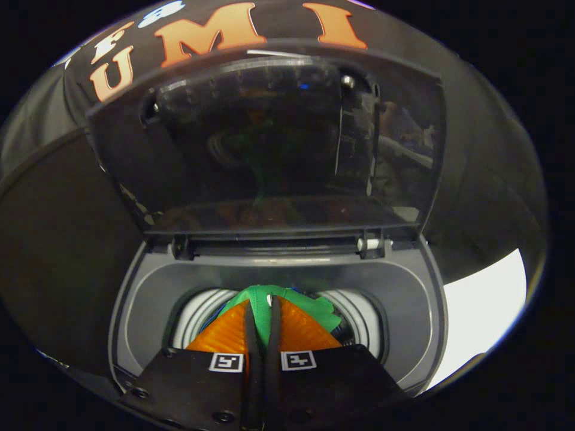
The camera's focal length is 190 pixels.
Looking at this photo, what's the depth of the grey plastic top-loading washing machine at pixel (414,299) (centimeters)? 16.8
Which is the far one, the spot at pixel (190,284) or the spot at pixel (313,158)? spot at pixel (190,284)
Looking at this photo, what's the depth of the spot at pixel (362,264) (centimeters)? 21.3
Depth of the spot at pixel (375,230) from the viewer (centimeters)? 22.2
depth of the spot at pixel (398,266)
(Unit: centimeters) 19.8
